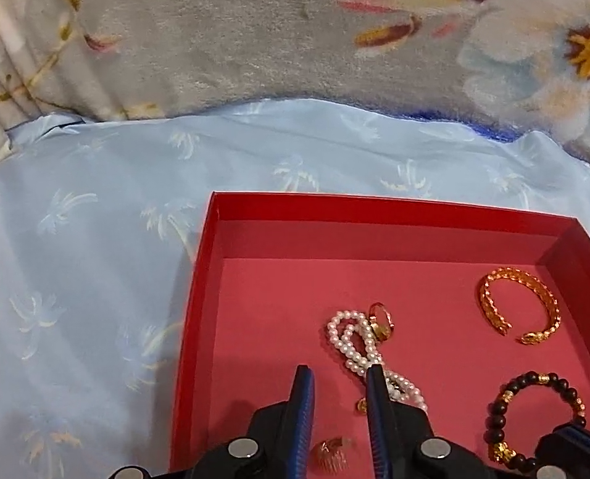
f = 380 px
camera depth of pixel x=336, y=333: 18.3 centimeters.
camera depth of pixel x=274, y=25: 28.6 centimeters.
camera depth of pixel x=130, y=297: 20.0 centimeters.
camera depth of pixel x=318, y=99: 34.2 centimeters.
camera depth of pixel x=115, y=368: 17.0 centimeters.
camera depth of pixel x=73, y=303: 19.2 centimeters.
